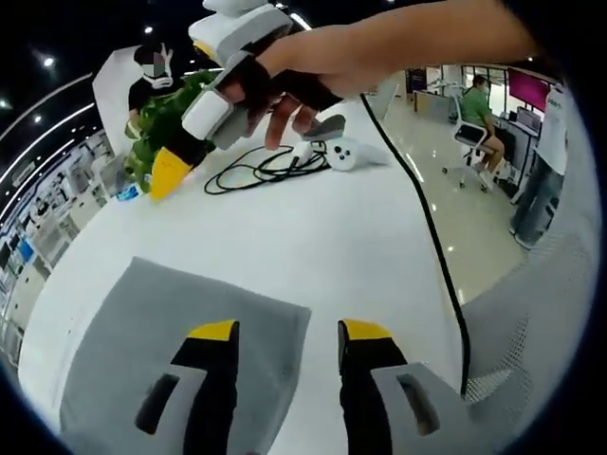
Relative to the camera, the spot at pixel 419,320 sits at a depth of 15.8 cm.
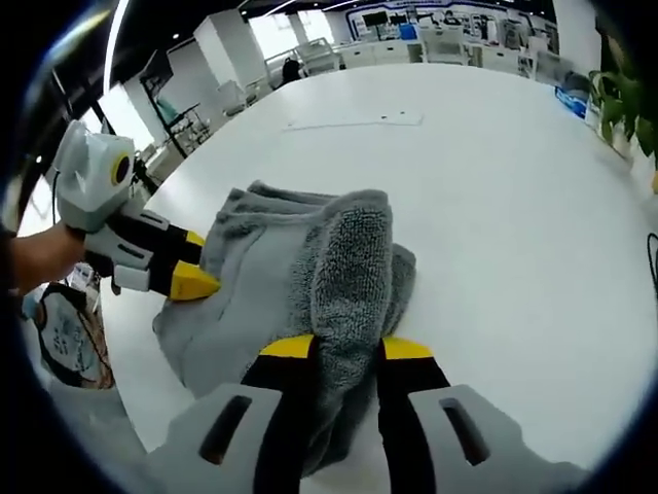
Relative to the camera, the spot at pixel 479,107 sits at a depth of 28.2 cm.
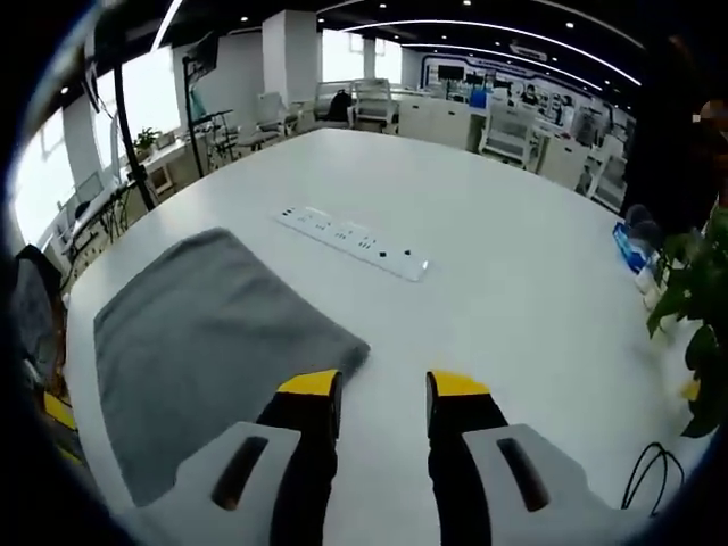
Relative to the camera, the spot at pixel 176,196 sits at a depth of 52.9 cm.
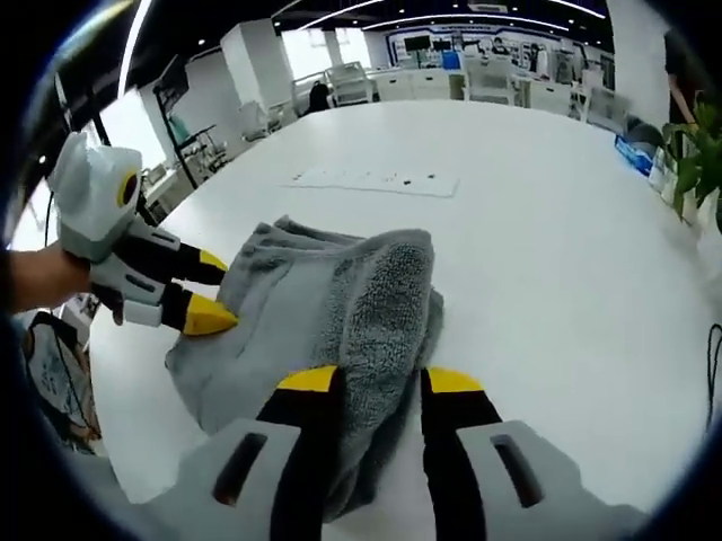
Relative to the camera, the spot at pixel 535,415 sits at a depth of 10.0 cm.
